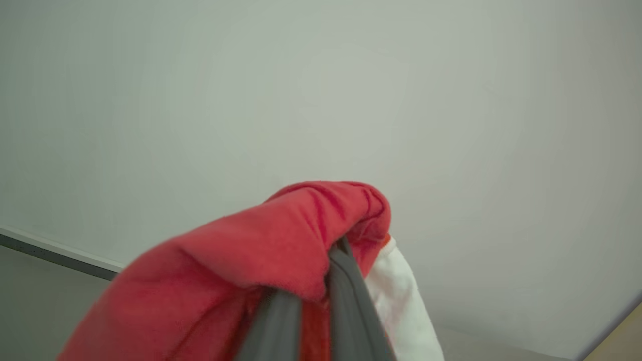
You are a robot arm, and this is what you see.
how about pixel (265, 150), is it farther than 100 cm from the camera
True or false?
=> False
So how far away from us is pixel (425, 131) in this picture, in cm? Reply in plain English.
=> 54.5 cm, roughly.
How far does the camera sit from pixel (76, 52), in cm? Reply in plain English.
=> Around 47.7 cm.
